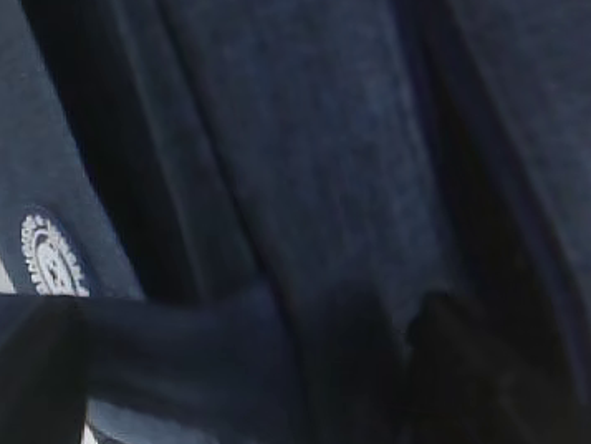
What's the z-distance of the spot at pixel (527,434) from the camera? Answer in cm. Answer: 8.5 cm.
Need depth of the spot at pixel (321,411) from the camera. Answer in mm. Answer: 107 mm.
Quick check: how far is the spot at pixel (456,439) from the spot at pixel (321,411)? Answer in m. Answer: 0.017 m.
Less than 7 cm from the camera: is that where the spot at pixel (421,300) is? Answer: Nope.
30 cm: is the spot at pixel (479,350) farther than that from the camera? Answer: Nope.
